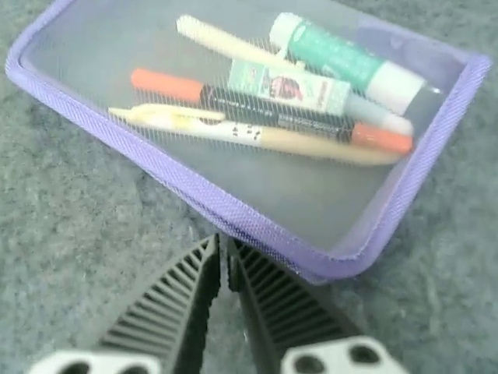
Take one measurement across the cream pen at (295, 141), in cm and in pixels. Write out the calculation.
Real size ≈ 14.9 cm
Edge pixels: (110, 108), (398, 160)
Size in the image = sqrt((398 - 110)^2 + (160 - 108)^2) = 293 px
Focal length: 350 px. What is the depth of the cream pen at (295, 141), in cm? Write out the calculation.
Distance from the camera = focal length * real size / size in the image = 350 * 14.9 / 293 = 17.8 cm
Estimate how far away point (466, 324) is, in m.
0.15
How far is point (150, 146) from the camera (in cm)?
15.7
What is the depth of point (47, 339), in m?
0.15
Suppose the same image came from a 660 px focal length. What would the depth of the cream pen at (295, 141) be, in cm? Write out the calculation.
Distance from the camera = focal length * real size / size in the image = 660 * 14.9 / 293 = 33.6 cm
